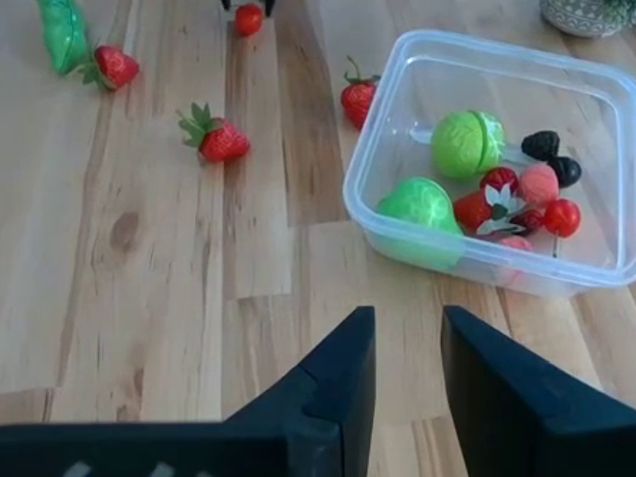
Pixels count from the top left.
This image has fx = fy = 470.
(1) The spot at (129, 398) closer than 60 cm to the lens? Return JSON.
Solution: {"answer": true}
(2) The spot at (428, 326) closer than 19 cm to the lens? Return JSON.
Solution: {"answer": false}
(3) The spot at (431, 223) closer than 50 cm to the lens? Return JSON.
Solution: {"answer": true}
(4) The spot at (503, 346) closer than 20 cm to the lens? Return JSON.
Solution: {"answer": true}
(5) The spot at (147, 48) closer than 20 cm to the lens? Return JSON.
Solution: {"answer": false}
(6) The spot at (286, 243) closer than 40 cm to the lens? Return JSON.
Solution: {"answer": true}
